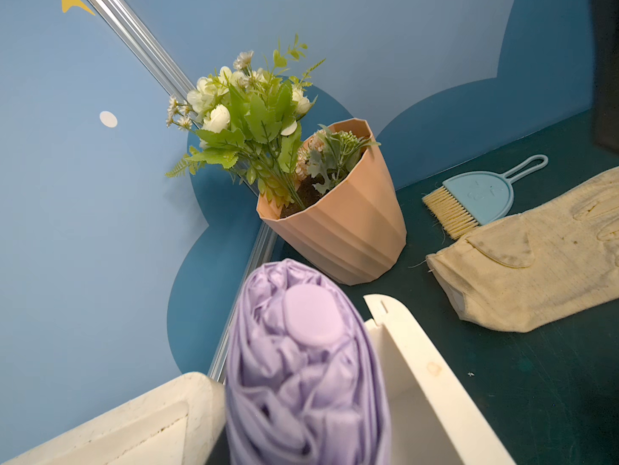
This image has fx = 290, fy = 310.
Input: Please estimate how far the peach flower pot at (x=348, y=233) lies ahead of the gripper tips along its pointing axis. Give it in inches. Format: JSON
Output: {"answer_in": 10.4}
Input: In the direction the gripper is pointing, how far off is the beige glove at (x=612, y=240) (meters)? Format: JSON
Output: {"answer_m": 0.199}
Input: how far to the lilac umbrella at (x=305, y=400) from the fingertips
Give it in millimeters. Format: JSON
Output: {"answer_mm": 23}
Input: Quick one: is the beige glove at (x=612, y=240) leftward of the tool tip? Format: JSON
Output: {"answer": false}
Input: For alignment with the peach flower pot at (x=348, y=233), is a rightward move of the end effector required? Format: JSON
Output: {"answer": true}
